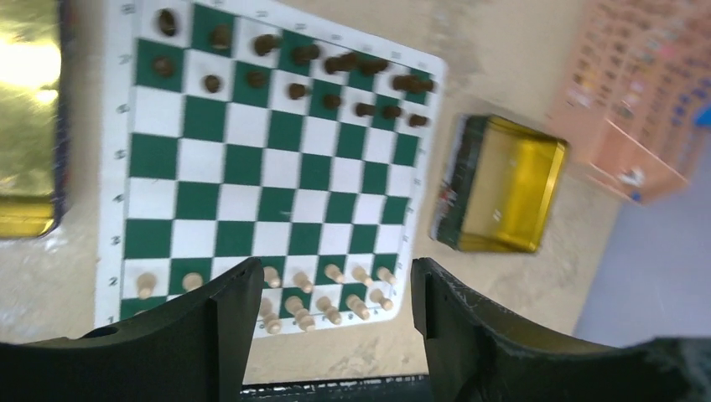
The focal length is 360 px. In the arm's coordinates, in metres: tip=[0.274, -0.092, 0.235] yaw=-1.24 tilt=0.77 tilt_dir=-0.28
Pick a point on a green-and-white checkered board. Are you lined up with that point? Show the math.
Green-and-white checkered board: at (247, 172)
Going straight down, the gripper lands at: (235, 182)
Error right in the picture: about 0.012 m
Error up in the picture: about 0.010 m
Picture right, in the arm's axes = (cos(yaw), sin(yaw)) = (cos(-1.24), sin(-1.24)) = (0.325, -0.946)
Picture up, in the arm's axes = (-sin(yaw), cos(yaw)) = (0.946, 0.325)
Move = error right * picture right + error up * picture up = 0.012 * (0.325, -0.946) + 0.010 * (0.946, 0.325) = (0.013, -0.008) m
Goal = tip + move = (0.274, -0.092) + (0.013, -0.008) = (0.287, -0.100) m
Length of the move = sqrt(0.013^2 + (-0.008)^2) = 0.015 m
Lined up (within 0.02 m)? 0.015 < 0.02, so yes
